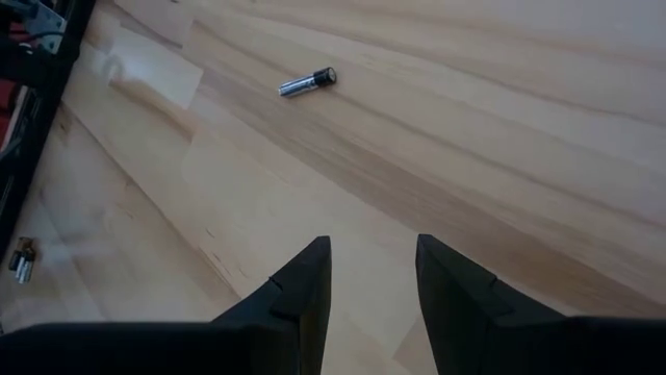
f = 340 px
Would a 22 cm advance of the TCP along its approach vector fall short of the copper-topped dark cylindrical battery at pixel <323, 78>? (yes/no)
no
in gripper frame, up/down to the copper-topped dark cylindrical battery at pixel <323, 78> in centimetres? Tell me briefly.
You need 4.5 cm up.
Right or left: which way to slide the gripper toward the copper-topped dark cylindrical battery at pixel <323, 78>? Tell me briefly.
That's left.
